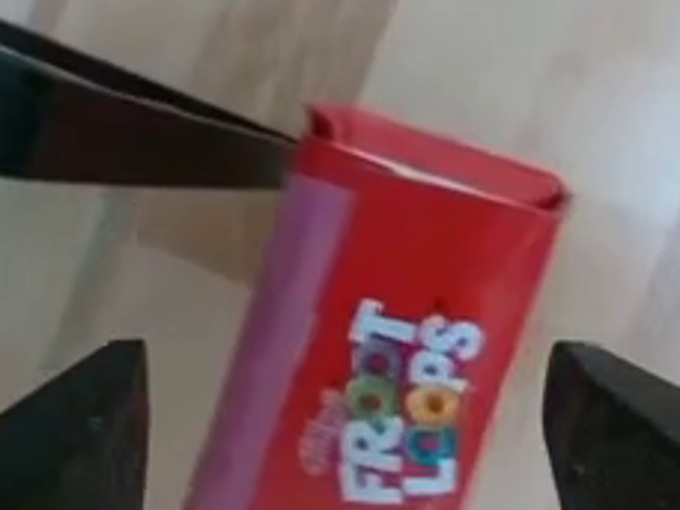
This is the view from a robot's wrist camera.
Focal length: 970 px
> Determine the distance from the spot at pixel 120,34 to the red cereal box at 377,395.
roughly 6.9 in
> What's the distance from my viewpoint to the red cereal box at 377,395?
roughly 5.5 in
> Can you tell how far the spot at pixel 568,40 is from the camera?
roughly 10.2 in
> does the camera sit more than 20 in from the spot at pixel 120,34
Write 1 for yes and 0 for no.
0
